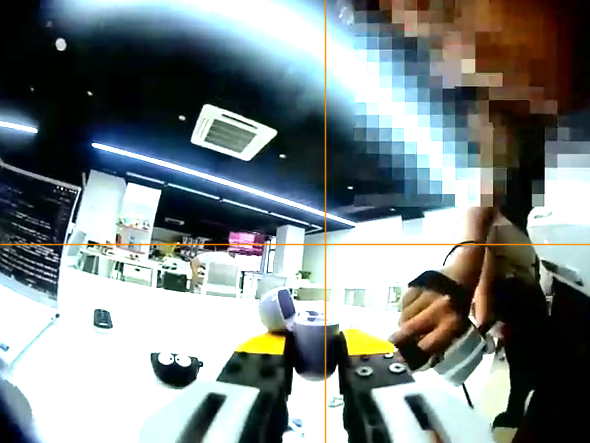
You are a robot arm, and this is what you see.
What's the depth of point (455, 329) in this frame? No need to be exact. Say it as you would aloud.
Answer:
Seventeen centimetres.
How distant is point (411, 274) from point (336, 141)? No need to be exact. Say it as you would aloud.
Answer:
Three hundred thirty-four centimetres.
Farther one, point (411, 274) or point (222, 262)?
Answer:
Point (411, 274).
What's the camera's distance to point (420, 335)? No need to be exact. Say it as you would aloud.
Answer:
Nineteen centimetres.
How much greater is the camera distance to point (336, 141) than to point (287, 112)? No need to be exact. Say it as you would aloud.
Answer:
Forty-six centimetres.
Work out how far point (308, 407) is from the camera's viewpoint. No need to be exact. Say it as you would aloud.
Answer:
Twenty centimetres.
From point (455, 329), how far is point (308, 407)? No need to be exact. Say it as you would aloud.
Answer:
Twenty centimetres.
